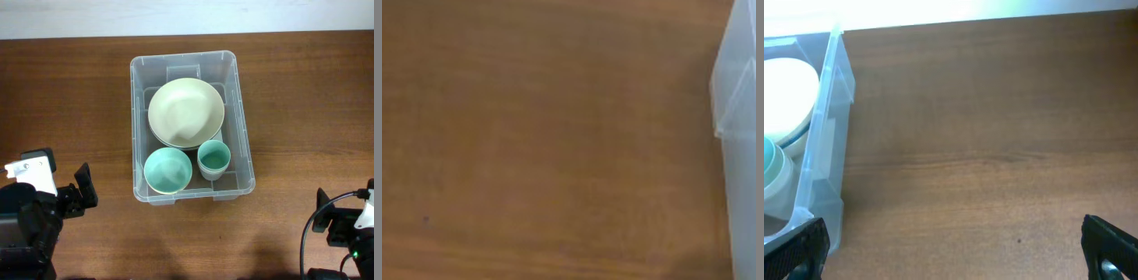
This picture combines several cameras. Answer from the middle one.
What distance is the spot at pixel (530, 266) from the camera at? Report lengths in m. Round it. The camera sees the spot at pixel (530, 266) at a depth of 0.39 metres.
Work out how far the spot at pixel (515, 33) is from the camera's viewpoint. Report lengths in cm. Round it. From where the picture was taken, the spot at pixel (515, 33) is about 51 centimetres away.
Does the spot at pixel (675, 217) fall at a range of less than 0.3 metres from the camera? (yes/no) no
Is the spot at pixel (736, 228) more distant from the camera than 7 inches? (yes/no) yes
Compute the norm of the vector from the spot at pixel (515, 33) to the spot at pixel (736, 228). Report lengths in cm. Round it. The real-world distance between the spot at pixel (515, 33) and the spot at pixel (736, 228) is approximately 25 centimetres.
